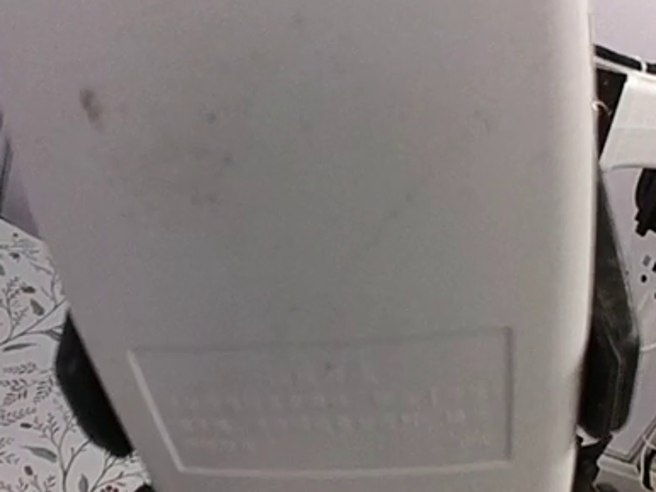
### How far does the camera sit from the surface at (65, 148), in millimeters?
45mm.

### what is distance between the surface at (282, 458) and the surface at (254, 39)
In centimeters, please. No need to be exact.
4cm.

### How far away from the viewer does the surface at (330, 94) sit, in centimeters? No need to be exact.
4cm.

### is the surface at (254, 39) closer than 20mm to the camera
No.

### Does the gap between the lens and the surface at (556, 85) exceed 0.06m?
No.

